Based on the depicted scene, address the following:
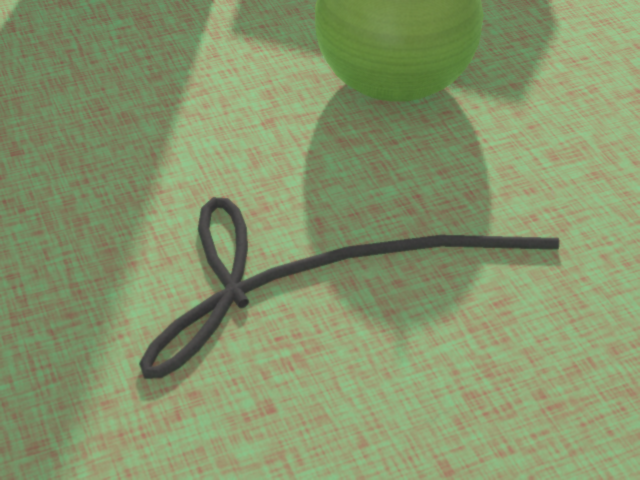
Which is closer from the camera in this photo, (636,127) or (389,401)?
(389,401)

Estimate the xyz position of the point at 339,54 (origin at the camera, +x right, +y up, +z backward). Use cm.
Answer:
(0.8, 7.7, -50.5)

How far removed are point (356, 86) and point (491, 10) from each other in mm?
112

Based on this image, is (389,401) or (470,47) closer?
(389,401)

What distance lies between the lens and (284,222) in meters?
0.475

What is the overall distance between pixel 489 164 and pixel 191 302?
0.143 metres

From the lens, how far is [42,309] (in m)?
0.439

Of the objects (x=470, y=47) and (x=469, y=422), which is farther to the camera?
(x=470, y=47)

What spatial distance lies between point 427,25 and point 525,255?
102 millimetres

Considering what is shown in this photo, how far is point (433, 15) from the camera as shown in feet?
1.605

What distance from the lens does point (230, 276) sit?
44.7 centimetres

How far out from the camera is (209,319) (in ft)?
1.413

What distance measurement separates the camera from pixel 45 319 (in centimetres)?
43.5

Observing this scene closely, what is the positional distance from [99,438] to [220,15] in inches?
10.05

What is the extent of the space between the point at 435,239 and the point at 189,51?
167 mm

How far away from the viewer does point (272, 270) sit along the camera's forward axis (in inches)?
17.68

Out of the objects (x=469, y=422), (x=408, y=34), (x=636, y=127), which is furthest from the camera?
(x=636, y=127)

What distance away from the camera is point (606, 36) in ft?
1.890

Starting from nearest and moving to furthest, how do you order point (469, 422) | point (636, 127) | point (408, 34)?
1. point (469, 422)
2. point (408, 34)
3. point (636, 127)

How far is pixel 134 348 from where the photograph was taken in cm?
42.6

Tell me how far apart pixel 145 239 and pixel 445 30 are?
14.8cm

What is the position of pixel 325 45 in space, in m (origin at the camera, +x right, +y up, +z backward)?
(0.002, 0.082, -0.512)

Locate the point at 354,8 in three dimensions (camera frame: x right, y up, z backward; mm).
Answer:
(14, 94, -493)
